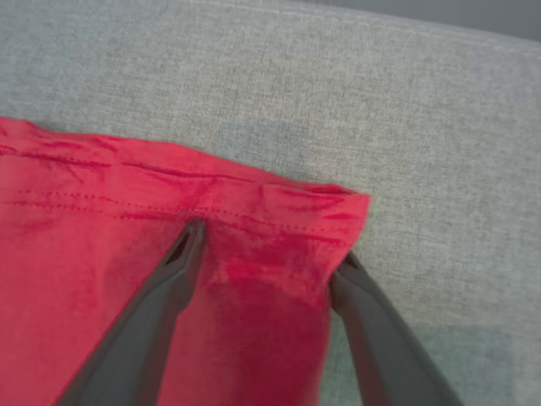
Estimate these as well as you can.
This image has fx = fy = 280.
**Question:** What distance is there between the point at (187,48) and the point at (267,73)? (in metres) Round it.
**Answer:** Somewhere around 0.04 m.

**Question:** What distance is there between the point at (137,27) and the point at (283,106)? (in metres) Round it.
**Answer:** Somewhere around 0.08 m.

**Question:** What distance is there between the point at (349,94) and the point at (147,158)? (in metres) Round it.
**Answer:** Somewhere around 0.09 m.

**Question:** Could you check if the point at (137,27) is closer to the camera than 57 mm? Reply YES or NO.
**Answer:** NO

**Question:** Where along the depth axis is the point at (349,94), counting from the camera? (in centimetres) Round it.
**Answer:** Maybe 12 cm.

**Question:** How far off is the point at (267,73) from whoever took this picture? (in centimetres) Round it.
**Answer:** That's 12 cm.

